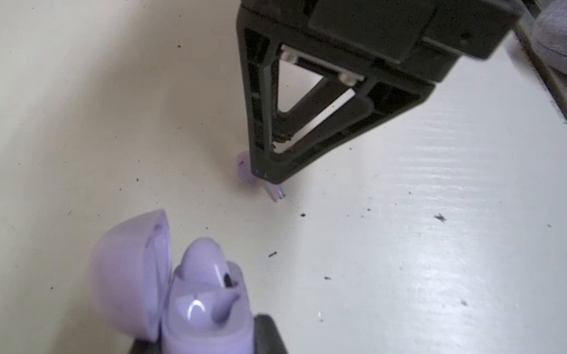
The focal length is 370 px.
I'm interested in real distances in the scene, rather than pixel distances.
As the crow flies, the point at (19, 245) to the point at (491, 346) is 22cm.
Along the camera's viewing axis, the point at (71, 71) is 26cm out.
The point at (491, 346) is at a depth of 17cm.
